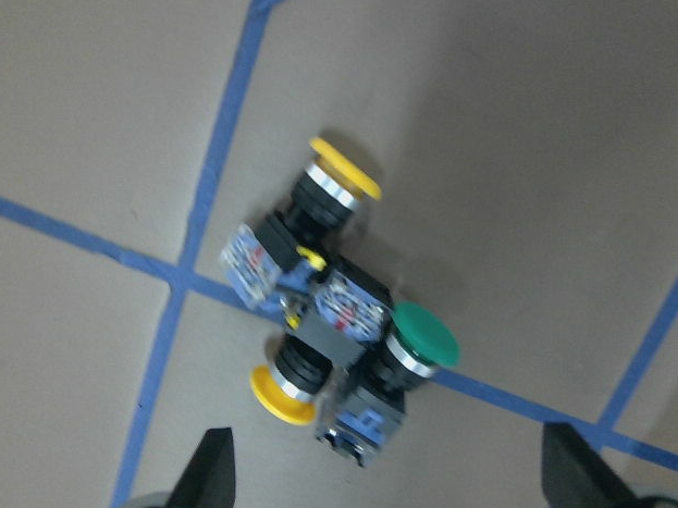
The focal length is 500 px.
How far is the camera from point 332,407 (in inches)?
10.18

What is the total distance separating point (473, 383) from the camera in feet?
0.906

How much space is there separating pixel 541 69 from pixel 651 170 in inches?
2.88

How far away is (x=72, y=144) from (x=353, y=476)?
237 millimetres

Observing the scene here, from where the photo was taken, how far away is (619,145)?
0.238 meters

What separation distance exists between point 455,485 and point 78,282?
0.240 meters

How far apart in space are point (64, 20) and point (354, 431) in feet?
0.787

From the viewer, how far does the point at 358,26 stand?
230 mm

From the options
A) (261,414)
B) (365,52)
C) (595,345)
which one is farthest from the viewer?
(261,414)

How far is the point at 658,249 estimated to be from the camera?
0.251 meters

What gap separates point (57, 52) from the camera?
9.42 inches

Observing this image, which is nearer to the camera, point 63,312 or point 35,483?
point 63,312

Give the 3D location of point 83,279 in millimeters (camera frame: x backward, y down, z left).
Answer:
(-270, 13, 136)

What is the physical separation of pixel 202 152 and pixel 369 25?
99mm

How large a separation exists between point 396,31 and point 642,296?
0.595 ft

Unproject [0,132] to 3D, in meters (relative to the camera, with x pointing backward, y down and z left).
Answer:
(-0.251, -0.060, 0.167)

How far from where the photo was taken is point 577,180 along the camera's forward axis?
24.4 cm

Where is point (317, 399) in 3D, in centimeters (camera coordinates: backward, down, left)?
(-28.5, 8.2, 1.2)

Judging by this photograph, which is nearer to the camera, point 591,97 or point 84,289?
point 591,97

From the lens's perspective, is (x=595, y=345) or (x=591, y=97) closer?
(x=591, y=97)

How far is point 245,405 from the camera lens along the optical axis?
0.287 meters

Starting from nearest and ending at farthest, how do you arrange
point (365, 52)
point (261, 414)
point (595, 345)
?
point (365, 52)
point (595, 345)
point (261, 414)

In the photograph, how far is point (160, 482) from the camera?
0.302 metres
